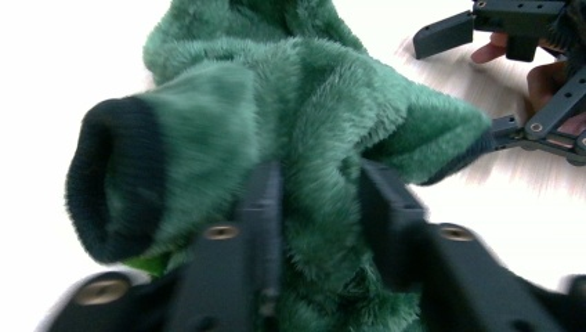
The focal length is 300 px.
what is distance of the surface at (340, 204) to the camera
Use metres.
About 0.091 metres.
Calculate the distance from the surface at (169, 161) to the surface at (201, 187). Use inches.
About 0.6 inches.
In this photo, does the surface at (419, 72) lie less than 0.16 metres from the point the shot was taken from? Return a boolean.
False
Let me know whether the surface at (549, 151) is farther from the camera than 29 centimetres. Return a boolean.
False
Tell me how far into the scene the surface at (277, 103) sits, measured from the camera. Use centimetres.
About 10.4 centimetres.
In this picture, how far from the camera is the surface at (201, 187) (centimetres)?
About 8.9 centimetres.
